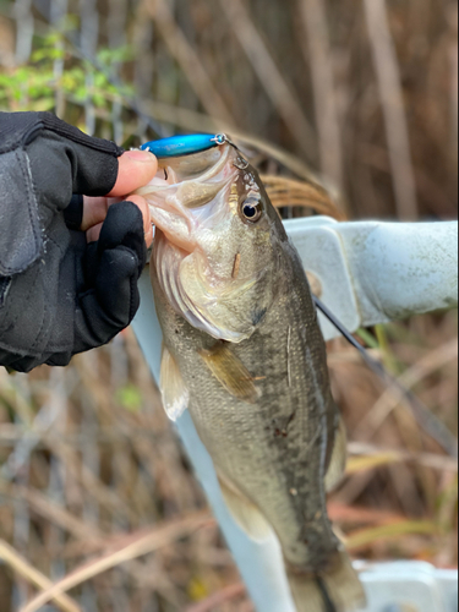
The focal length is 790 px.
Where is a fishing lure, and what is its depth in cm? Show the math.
Location: (185, 145)
Opposite edges: (142, 149), (229, 140)
Apparent span = √((229 − 142)² + (149 − 140)²) = 87 px
Physical span ≈ 4.6 cm
Distance = focal length × physical span ÷ apparent span = 790 × 4.6 ÷ 87 = 41.8 cm
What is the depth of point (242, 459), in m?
0.51
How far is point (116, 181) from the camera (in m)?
0.40
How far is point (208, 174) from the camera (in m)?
0.43
